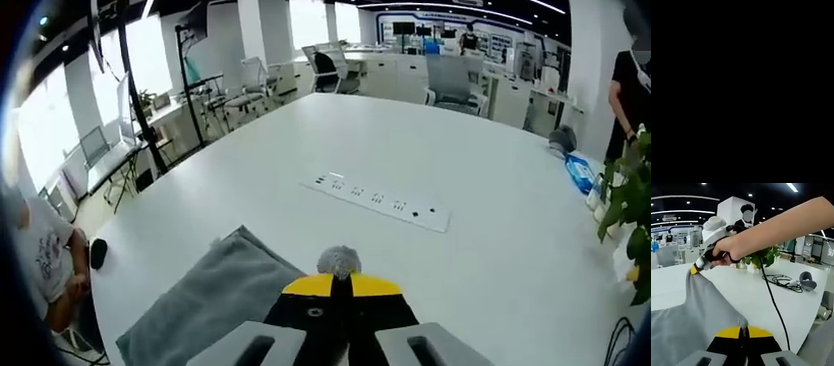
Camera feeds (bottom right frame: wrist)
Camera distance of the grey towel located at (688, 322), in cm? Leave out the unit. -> 28.7
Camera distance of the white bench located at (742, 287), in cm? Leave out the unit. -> 58.7
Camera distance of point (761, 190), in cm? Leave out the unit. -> 260.8
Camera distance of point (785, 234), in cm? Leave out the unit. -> 17.5
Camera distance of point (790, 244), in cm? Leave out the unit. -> 182.0
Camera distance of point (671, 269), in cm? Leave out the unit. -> 82.8
